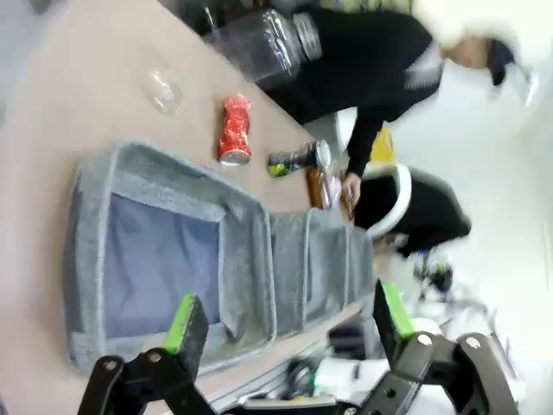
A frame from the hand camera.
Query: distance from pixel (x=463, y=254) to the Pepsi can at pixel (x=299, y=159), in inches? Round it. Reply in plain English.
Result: The actual distance between pixel (x=463, y=254) and the Pepsi can at pixel (x=299, y=159) is close to 112 in.
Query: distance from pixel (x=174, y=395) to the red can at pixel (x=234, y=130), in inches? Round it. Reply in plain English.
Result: The actual distance between pixel (x=174, y=395) and the red can at pixel (x=234, y=130) is close to 19 in.
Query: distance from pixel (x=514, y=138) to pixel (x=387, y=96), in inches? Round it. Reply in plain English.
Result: The actual distance between pixel (x=514, y=138) and pixel (x=387, y=96) is close to 103 in.
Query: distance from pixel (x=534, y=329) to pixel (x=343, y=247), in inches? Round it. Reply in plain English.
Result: The actual distance between pixel (x=534, y=329) and pixel (x=343, y=247) is close to 124 in.
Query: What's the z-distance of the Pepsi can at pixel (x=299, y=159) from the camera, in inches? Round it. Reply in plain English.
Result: The estimated depth of the Pepsi can at pixel (x=299, y=159) from the camera is 25 in.
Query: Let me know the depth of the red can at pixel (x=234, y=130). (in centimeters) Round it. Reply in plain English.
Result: Along the camera's viewing axis, the red can at pixel (x=234, y=130) is 51 cm out.
